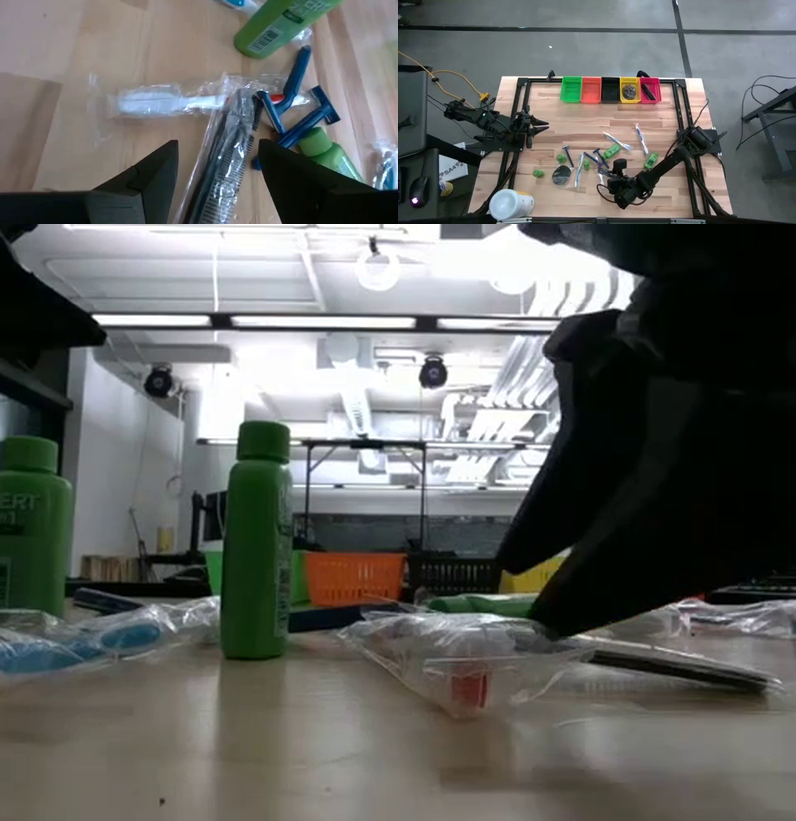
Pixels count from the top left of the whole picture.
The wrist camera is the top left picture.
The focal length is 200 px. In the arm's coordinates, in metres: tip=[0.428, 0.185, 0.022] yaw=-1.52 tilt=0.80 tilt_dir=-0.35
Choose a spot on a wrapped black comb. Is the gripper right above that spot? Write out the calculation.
Wrapped black comb: at (227, 155)
Spot straight below the gripper: (204, 153)
Error right in the image ≈ 0.012 m
Error up in the image ≈ -0.002 m
Image right, in the arm's axes = (cos(yaw), sin(yaw)) = (cos(-1.52), sin(-1.52)) = (0.051, -0.999)
Image up, in the arm's axes = (-sin(yaw), cos(yaw)) = (0.999, 0.051)
Move = error right × image right + error up × image up = 0.012 × (0.051, -0.999) + (-0.002) × (0.999, 0.051) = (-0.001, -0.012) m
Target = tip + move = (0.428, 0.185) + (-0.001, -0.012) = (0.427, 0.173) m
Distance to move = √((-0.001)² + (-0.012)²) = 0.012 m
Lined up (within 0.02 m)? 0.012 < 0.02, so yes
